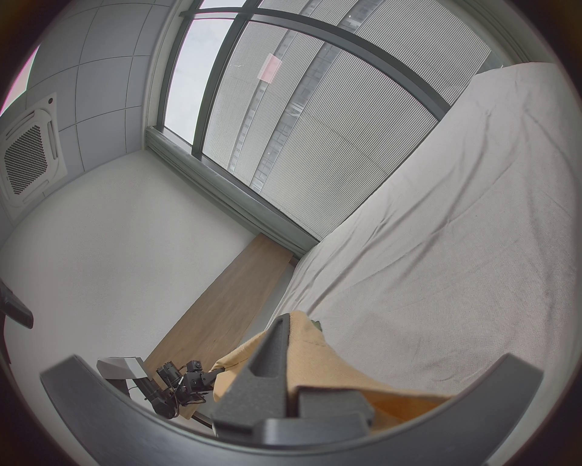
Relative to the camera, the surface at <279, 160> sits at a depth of 122 centimeters.
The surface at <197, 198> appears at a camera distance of 150 centimeters.
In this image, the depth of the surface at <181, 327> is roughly 75 centimeters.
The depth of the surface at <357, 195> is 110 centimeters.
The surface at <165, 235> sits 110 centimeters from the camera.
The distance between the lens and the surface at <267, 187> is 140 centimeters.
